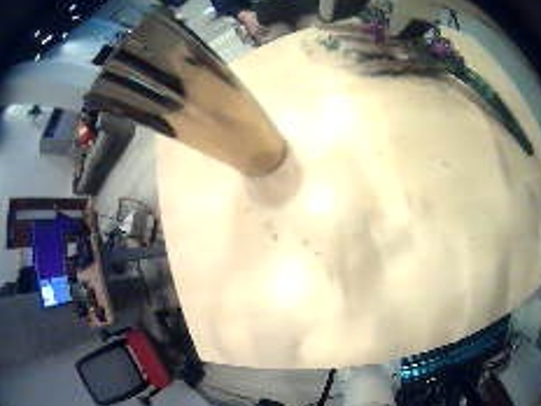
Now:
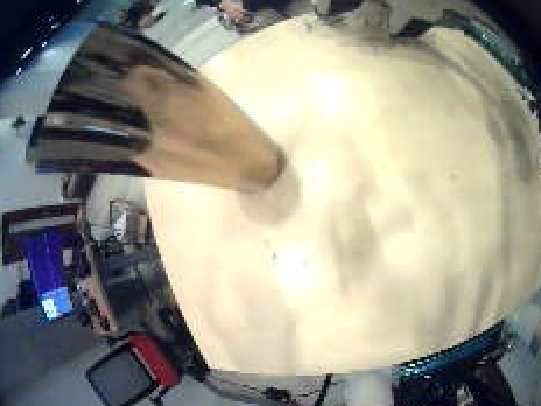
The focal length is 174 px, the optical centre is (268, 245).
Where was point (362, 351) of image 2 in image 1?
[360, 342]
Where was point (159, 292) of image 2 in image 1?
[158, 293]
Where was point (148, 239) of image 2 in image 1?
[153, 236]
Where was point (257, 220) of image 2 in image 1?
[261, 205]
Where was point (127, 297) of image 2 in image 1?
[126, 295]
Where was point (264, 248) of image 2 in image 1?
[265, 233]
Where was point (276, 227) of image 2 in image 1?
[278, 213]
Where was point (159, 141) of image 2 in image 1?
[189, 106]
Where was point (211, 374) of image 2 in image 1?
[203, 380]
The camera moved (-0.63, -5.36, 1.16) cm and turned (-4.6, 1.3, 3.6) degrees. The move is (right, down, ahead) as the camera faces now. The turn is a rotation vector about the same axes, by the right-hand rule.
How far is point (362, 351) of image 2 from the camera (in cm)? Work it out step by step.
Match in image 1: (360, 342)
Lens distortion: too large to triangulate
Depth by eye ≈ 26.2 cm
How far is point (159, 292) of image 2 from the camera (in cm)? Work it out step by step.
Match in image 1: (158, 293)
Lens distortion: too large to triangulate
Depth by eye ≈ 151.7 cm
